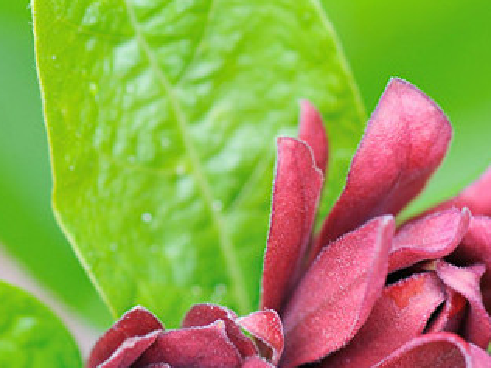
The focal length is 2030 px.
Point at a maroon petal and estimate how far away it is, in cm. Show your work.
Pixel: (289, 218)
Endpoints: (275, 308), (302, 142)
Span in the image = √((302 − 275)² + (308 − 142)²) = 168 px
Physical span ≈ 2.1 cm
Distance = focal length × physical span ÷ span in the image = 2030 × 2.1 ÷ 168 = 25.4 cm
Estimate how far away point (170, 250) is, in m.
0.282
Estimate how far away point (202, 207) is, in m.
0.284
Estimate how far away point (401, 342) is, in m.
0.249
